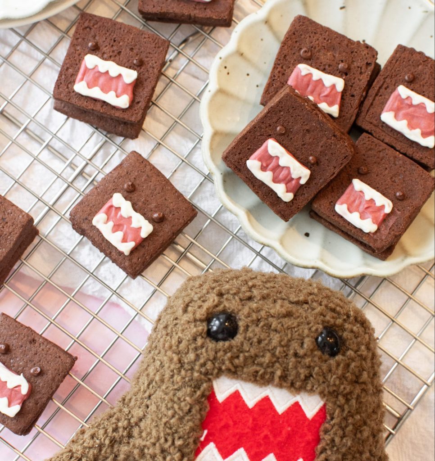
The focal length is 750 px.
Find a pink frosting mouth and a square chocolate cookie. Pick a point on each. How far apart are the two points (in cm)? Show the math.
Pink frosting mouth: at (278, 169), depth ≈ 38.1 cm
Square chocolate cookie: at (288, 153), depth ≈ 38.0 cm
Difference across the image ≈ 1.0 cm
Depth difference = 38.1 - 38.0 = 0.1 cm
Distance = sqrt(difference across the image^2 + depth difference^2) = sqrt(1.0^2 + 0.1^2) = 1.0 cm
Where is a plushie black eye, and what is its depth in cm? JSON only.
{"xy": [222, 327], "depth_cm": 31.8}
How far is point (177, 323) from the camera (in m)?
0.333
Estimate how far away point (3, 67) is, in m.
0.421
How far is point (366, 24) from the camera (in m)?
0.406
